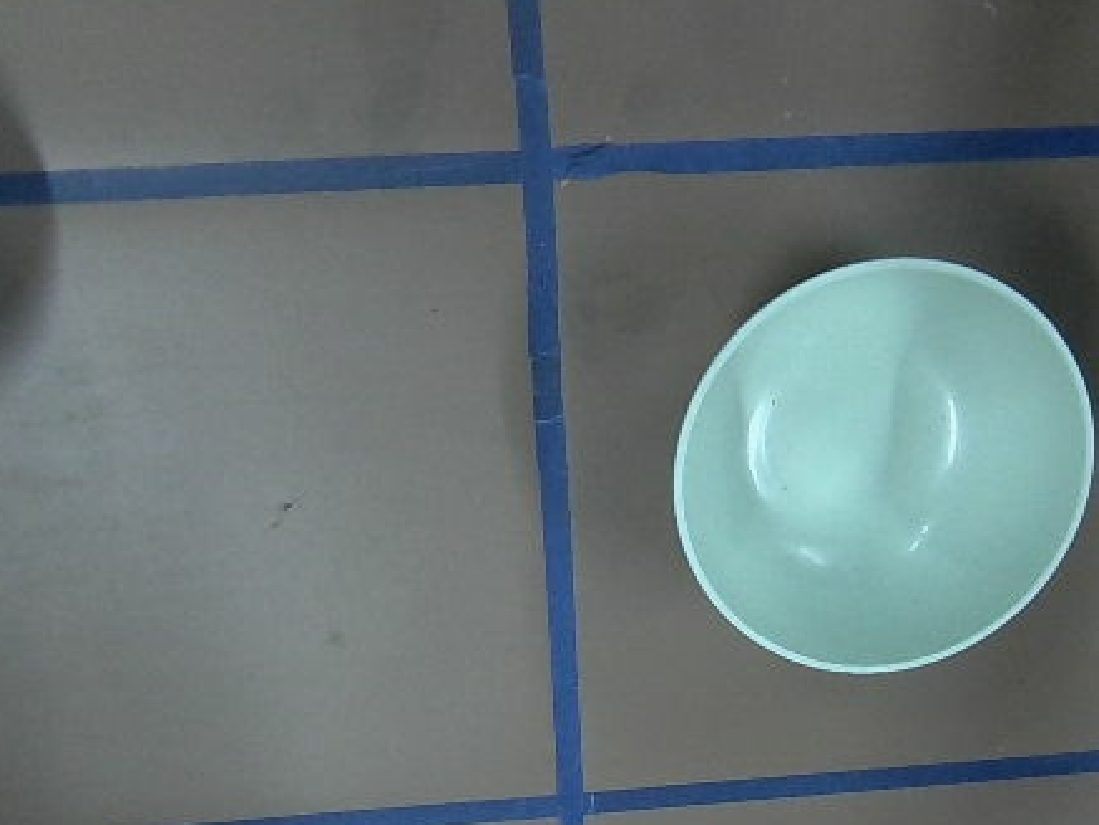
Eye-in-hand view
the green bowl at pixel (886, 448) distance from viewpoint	41.3 centimeters.
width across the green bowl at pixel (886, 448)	13.4 centimeters.
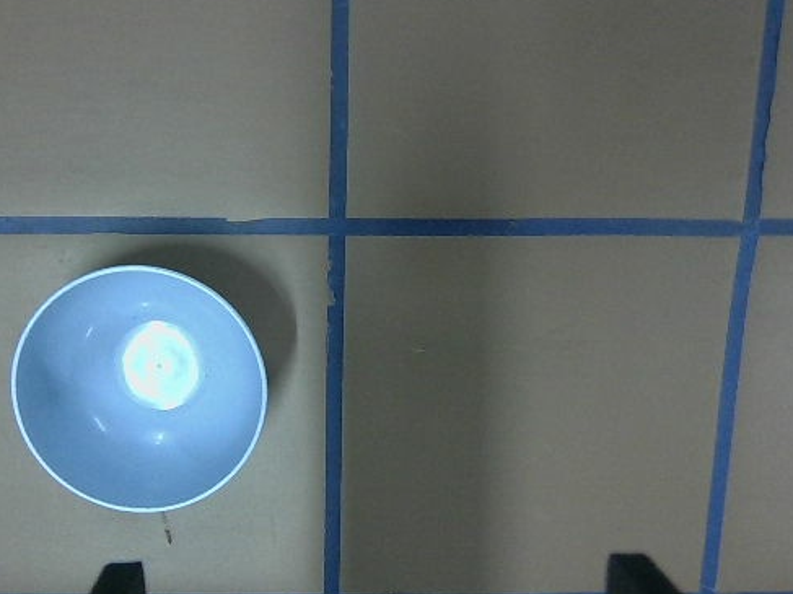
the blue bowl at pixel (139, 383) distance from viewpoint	45.2 centimeters.
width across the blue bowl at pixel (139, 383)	13.5 centimeters.
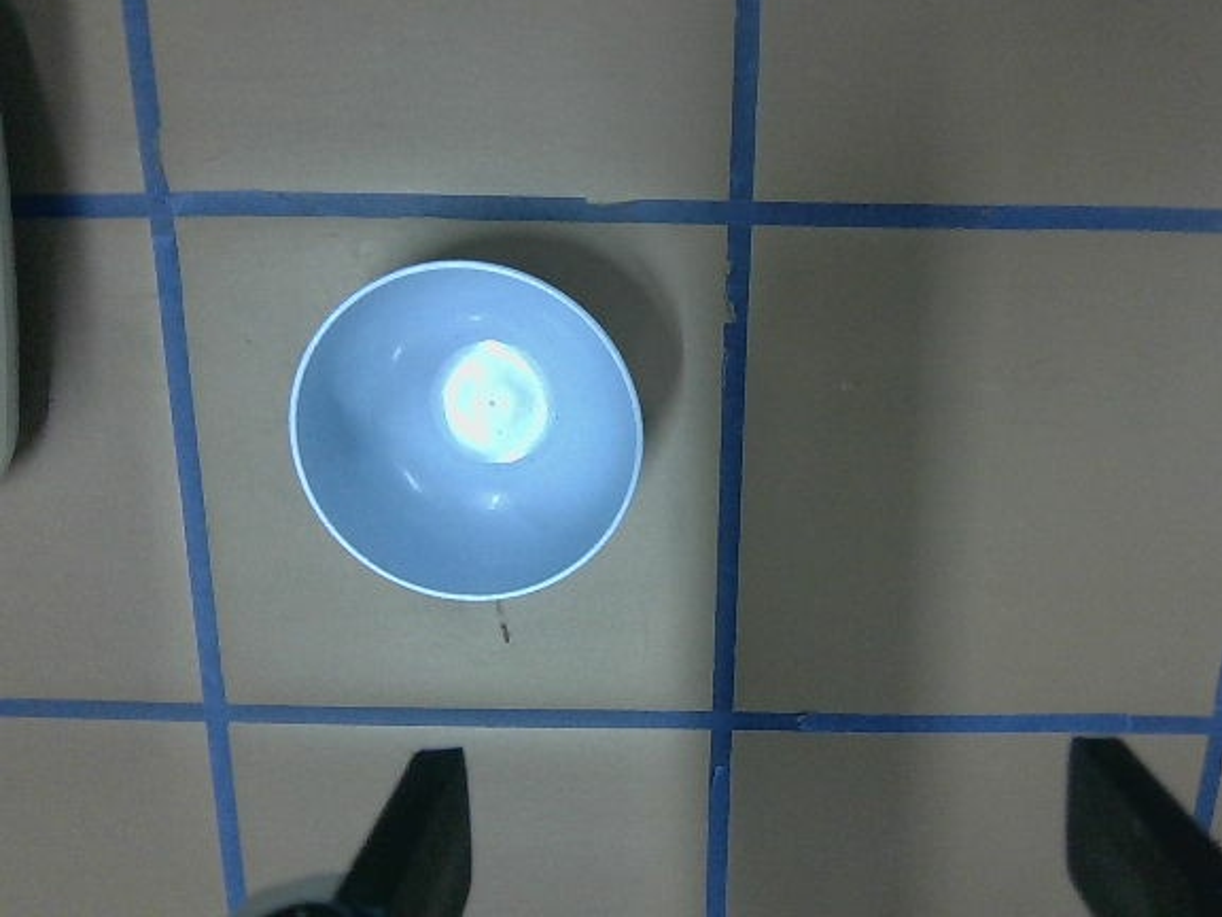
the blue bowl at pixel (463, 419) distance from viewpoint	42.8 centimeters.
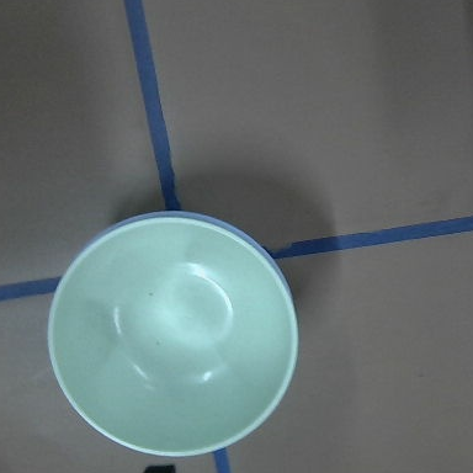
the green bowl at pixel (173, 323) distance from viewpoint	37.2 centimeters.
